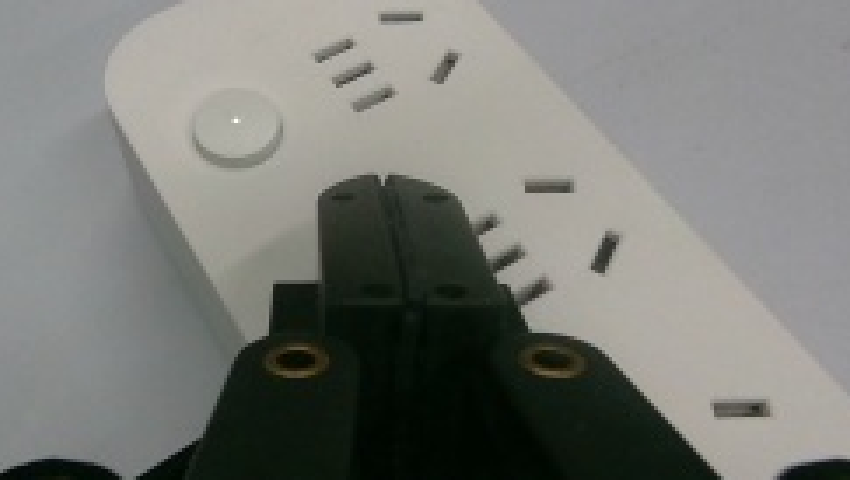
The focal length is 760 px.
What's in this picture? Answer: A dark gripper with closed jaws is over a white power strip that has a round button and groups of slots, on a plain light grey surface.
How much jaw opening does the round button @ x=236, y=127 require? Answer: The real width of the round button @ x=236, y=127 is roughly 0.6 inches.
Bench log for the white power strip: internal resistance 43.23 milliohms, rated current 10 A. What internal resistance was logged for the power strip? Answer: The logged internal resistance is 43.23 milliohms.
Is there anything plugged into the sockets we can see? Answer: No, nothing is plugged into the visible sockets.
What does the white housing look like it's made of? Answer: It looks like it's made of plastic.
